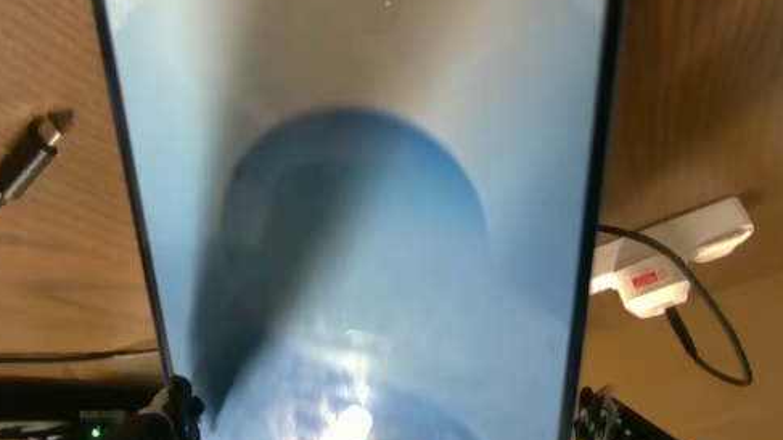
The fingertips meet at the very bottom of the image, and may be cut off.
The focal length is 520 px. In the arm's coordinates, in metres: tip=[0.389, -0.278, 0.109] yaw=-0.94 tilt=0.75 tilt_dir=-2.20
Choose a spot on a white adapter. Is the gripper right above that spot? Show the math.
White adapter: at (703, 235)
Where the gripper would land: (376, 383)
Offset right in the image ≈ 0.263 m
Offset up in the image ≈ -0.248 m (measured parallel to the ground, though from here the point appears above the landing spot)
Image right, in the arm's axes = (cos(yaw), sin(yaw)) = (cos(-0.94), sin(-0.94)) = (0.590, -0.808)
Image up, in the arm's axes = (-sin(yaw), cos(yaw)) = (0.808, 0.590)
Move = offset right × image right + offset up × image up = 0.263 × (0.590, -0.808) + (-0.248) × (0.808, 0.590) = (-0.045, -0.359) m
New position = tip + move = (0.389, -0.278) + (-0.045, -0.359) = (0.344, -0.637) m
Distance to move = √((-0.045)² + (-0.359)²) = 0.362 m
Lined up (within 0.02 m)? 0.362 ≥ 0.02, so no
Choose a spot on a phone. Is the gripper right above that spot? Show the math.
Phone: at (360, 90)
Where the gripper would land: (376, 383)
Offset right in the image ≈ 0.009 m (measured parallel to the ground, though from here the point appears left of the landing spot)
Offset up in the image ≈ 0.036 m
Image right, in the arm's axes = (cos(yaw), sin(yaw)) = (cos(-0.94), sin(-0.94)) = (0.590, -0.808)
Image up, in the arm's axes = (-sin(yaw), cos(yaw)) = (0.808, 0.590)
Move = offset right × image right + offset up × image up = 0.009 × (0.590, -0.808) + 0.036 × (0.808, 0.590) = (0.034, 0.014) m
New position = tip + move = (0.389, -0.278) + (0.034, 0.014) = (0.423, -0.264) m
Distance to move = √(0.034² + 0.014²) = 0.037 m
Lined up (within 0.02 m)? 0.037 ≥ 0.02, so no
